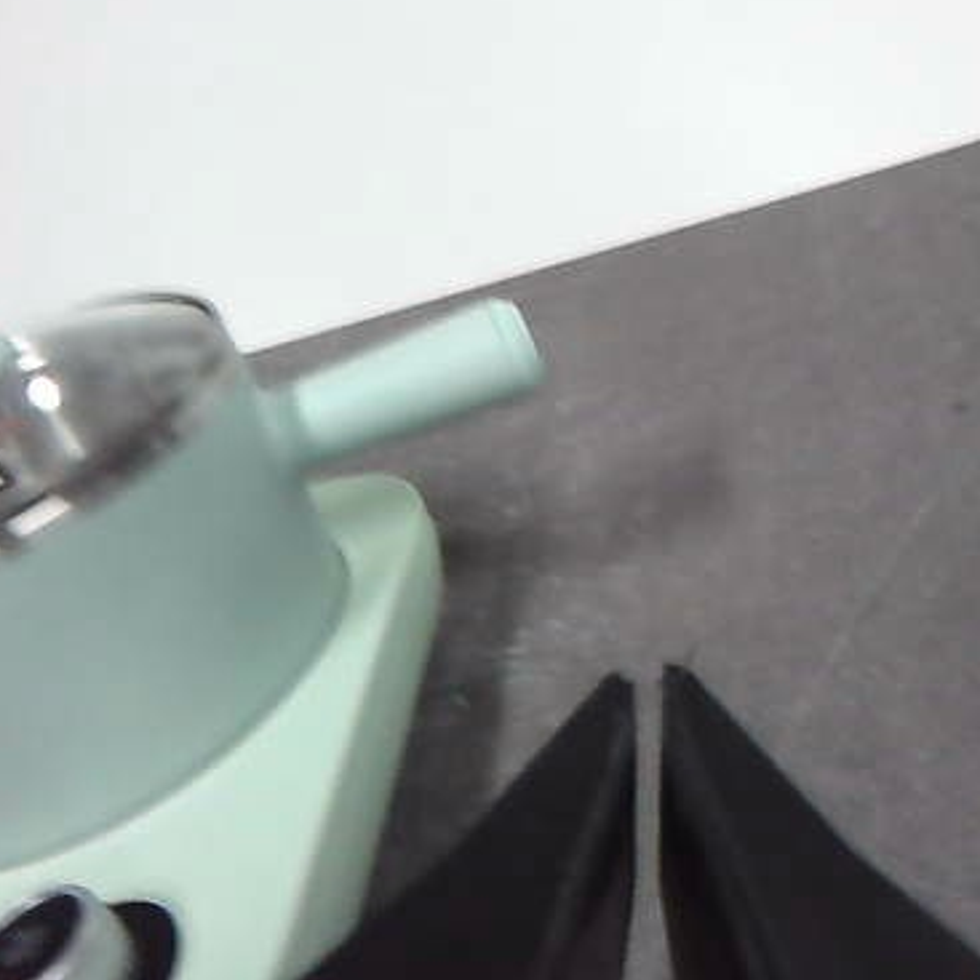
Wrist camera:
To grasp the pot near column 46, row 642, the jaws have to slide left.
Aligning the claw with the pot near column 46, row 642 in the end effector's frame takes 14.5 centimetres left and 8.4 centimetres down.
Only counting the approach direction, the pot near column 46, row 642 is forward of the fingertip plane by 15.1 centimetres.
